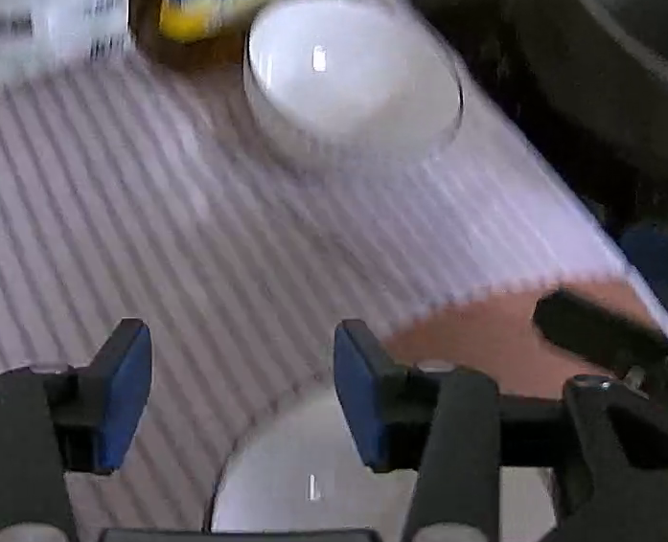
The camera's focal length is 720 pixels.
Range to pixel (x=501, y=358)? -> Around 353 mm
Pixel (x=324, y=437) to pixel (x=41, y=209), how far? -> Around 168 mm
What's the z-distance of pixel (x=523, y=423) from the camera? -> Around 101 mm
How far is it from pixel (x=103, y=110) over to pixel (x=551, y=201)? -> Around 271 mm
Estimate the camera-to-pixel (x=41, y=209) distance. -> Around 322 mm
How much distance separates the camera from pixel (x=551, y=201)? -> Around 432 mm
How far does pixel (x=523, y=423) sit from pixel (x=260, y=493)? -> Around 200 mm
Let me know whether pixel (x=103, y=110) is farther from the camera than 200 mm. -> Yes
